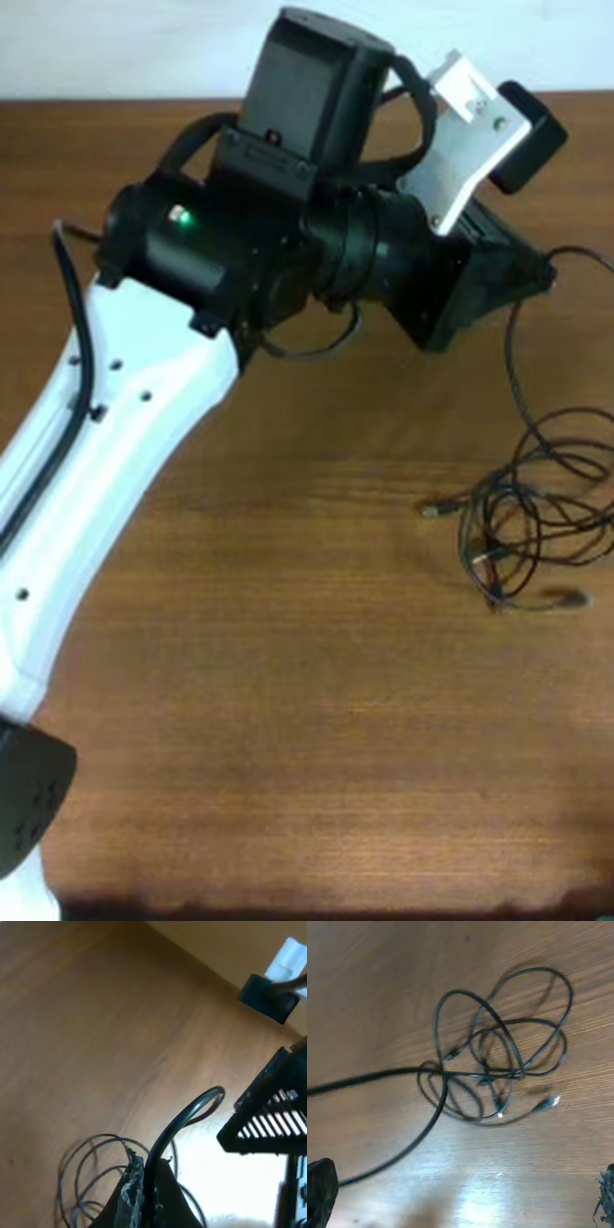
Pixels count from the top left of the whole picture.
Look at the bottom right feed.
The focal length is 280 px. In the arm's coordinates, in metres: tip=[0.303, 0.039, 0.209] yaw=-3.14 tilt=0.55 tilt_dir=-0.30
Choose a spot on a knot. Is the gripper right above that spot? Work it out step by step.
Knot: at (519, 1074)
Where the gripper would land: (583, 1059)
Offset right in the image ≈ -0.066 m
Offset up in the image ≈ -0.025 m
Image right, in the arm's axes = (cos(yaw), sin(yaw)) = (cos(-3.14), sin(-3.14)) = (-1.000, -0.002)
Image up, in the arm's axes = (-sin(yaw), cos(yaw)) = (0.002, -1.000)
Move = offset right × image right + offset up × image up = -0.066 × (-1.000, -0.002) + (-0.025) × (0.002, -1.000) = (0.066, 0.025) m
Target = tip + move = (0.303, 0.039) + (0.066, 0.025) = (0.369, 0.064) m
Distance to move = √(0.066² + 0.025²) = 0.071 m
Lined up (within 0.02 m)? 0.071 ≥ 0.02, so no
